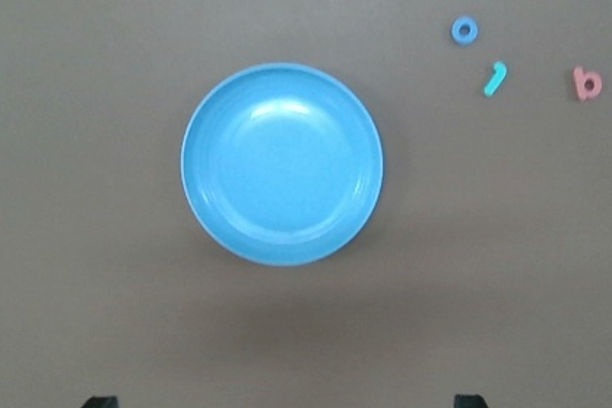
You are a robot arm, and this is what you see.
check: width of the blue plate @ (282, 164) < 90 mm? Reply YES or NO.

NO

